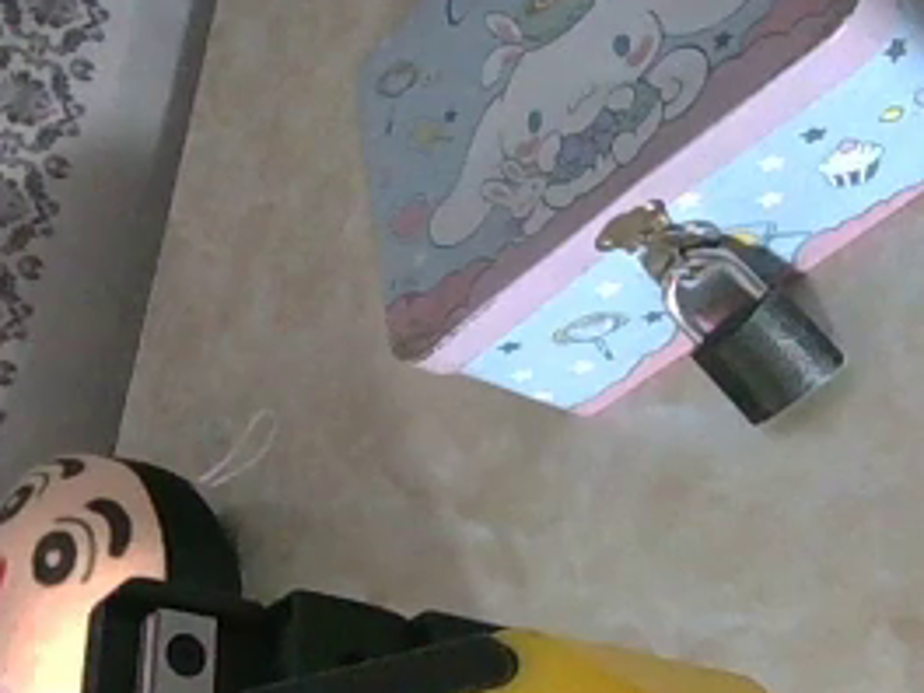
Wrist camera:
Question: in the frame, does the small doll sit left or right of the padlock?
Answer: left

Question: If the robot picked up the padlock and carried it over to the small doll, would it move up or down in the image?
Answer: down

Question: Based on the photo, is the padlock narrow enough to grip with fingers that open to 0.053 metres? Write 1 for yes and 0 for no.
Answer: 1

